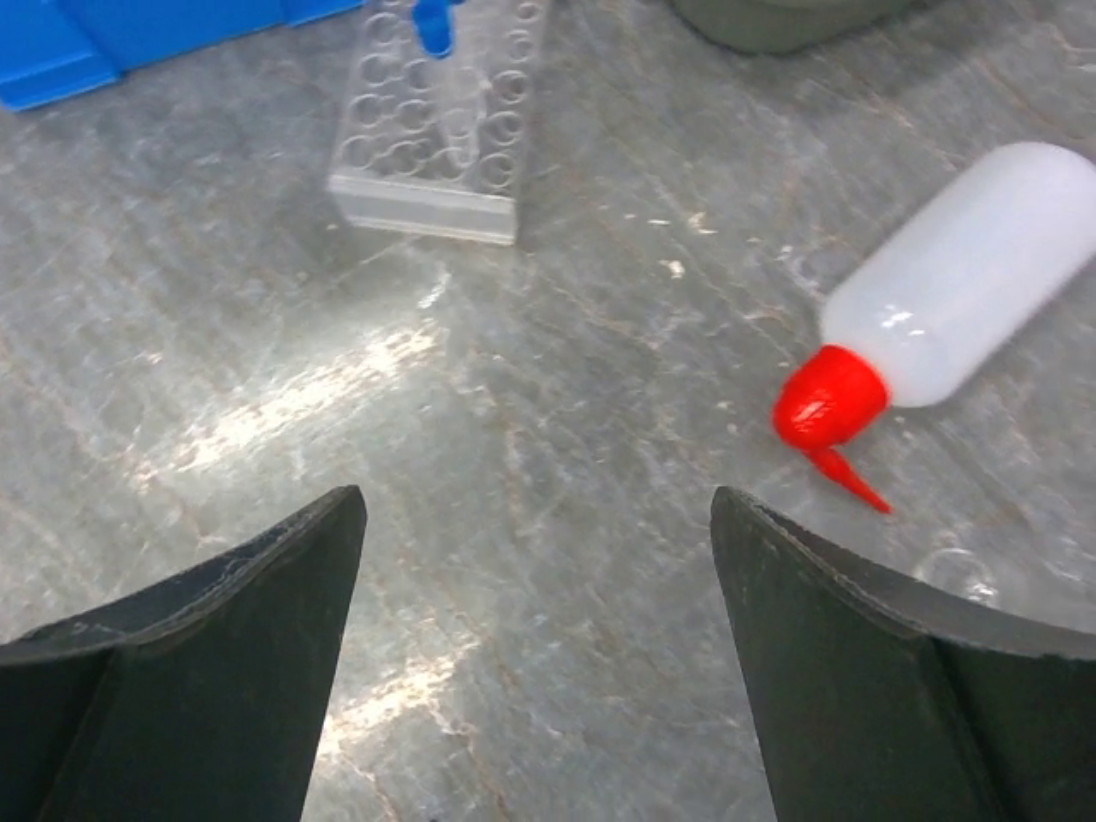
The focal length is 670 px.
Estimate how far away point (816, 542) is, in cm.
10.9
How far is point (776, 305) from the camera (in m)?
0.296
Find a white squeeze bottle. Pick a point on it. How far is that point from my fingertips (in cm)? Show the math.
Where the fingertips would meet: pixel (536, 506), depth: about 14.9 cm
White squeeze bottle: pixel (1002, 238), depth: about 24.6 cm
Ahead = object depth - fingertip depth = 24.6 - 14.9 = 9.7 cm
Right of the fingertips: about 17.2 cm
Down from the fingertips: about -8.5 cm
Straight-line distance = sqrt(ahead^2 + right^2 + down^2) = sqrt(9.7^2 + 17.2^2 + (-8.5)^2) = 21.5 cm
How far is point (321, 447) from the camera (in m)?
0.287
